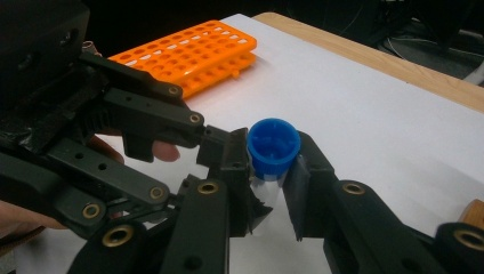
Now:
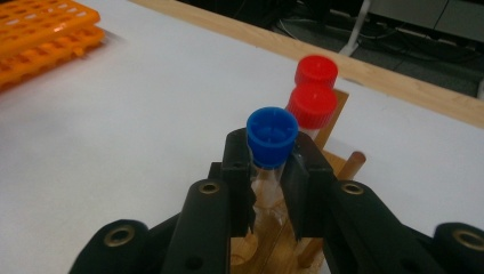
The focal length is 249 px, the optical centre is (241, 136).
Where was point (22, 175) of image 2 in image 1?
hidden
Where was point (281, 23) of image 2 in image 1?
[389, 42]
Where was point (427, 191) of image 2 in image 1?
out of view
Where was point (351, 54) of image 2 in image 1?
[480, 82]
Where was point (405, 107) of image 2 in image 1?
out of view
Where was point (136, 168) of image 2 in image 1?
hidden
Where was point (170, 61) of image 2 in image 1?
[316, 89]
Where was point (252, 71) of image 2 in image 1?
[405, 110]
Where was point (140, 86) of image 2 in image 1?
[291, 112]
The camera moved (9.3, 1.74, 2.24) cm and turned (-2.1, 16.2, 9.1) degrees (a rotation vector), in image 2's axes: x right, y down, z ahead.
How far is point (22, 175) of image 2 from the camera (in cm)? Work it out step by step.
Same point in image 1: hidden, so can't triangulate
Depth ≈ 22.7 cm
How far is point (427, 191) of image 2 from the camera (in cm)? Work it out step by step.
Same point in image 1: out of view, so can't triangulate
Depth ≈ 22.9 cm
